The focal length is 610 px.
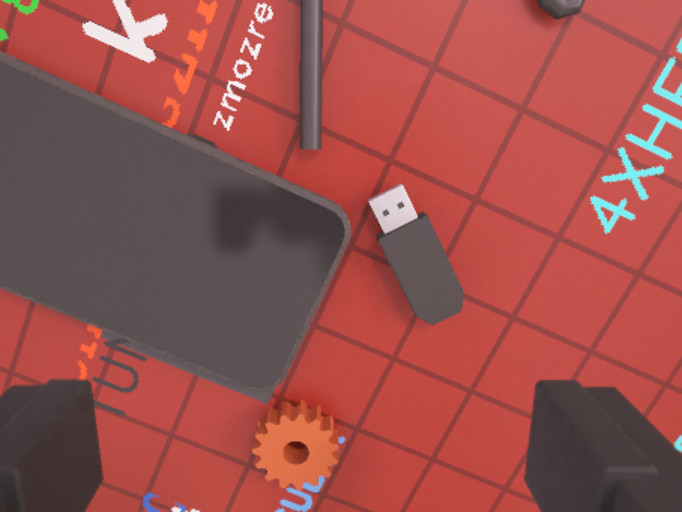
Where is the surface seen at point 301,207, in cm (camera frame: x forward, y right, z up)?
(19.4, -1.3, 1.5)

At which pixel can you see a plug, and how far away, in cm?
(416,257), 19.8 cm

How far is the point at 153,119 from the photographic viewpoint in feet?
0.642

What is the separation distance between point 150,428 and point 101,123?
11.0 cm

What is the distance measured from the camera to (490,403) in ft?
0.722

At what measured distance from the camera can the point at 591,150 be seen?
19.9 centimetres

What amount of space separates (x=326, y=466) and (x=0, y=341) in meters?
0.125

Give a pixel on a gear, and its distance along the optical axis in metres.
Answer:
(289, 457), 0.217 metres

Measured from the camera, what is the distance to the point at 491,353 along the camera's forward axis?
8.48 inches

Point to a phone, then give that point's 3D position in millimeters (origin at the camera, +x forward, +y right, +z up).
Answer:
[96,209], at (194, -78, 15)

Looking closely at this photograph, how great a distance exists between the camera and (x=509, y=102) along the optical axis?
0.195 m

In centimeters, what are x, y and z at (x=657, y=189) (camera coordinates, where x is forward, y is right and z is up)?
(20.2, 10.2, 2.1)

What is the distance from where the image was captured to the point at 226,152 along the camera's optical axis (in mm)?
198

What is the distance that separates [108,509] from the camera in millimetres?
230

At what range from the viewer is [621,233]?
20.6 centimetres

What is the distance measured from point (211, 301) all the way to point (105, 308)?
0.036m
